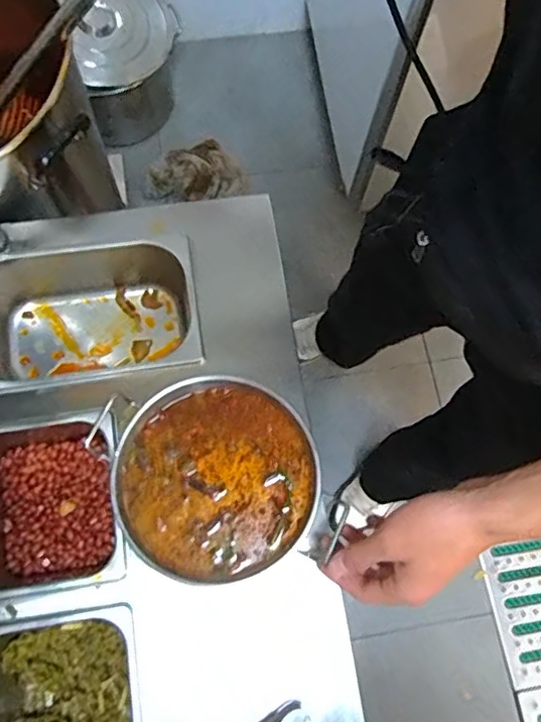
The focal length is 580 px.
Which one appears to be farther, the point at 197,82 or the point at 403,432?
the point at 197,82

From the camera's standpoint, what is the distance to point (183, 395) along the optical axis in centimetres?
55.1

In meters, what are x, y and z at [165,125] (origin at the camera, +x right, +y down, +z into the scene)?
(-0.284, -0.637, 1.565)

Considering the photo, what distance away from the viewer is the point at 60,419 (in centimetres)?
60.0

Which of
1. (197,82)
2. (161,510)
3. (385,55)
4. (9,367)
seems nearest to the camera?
(161,510)

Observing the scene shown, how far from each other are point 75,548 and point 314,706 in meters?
0.291

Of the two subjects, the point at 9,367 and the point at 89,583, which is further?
the point at 9,367

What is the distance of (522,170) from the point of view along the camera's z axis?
0.434 metres

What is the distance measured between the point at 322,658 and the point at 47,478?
0.347m

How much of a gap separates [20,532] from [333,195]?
119.1cm

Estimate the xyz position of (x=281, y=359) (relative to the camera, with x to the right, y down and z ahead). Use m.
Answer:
(0.023, -0.003, 1.206)

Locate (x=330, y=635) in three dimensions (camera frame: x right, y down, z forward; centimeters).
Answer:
(5.8, 26.5, 55.6)

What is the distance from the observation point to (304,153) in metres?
1.577

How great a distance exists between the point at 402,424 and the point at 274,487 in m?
0.851

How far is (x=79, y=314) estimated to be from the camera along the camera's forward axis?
721mm

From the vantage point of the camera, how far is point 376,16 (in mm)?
1426

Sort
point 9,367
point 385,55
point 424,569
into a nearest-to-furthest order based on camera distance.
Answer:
point 424,569, point 9,367, point 385,55

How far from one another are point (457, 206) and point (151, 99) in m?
1.296

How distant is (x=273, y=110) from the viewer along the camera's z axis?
1594 mm

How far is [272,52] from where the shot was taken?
1.613m

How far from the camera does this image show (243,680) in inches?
21.56

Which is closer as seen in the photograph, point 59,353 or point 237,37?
point 59,353

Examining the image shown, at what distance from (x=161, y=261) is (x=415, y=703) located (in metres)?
1.089
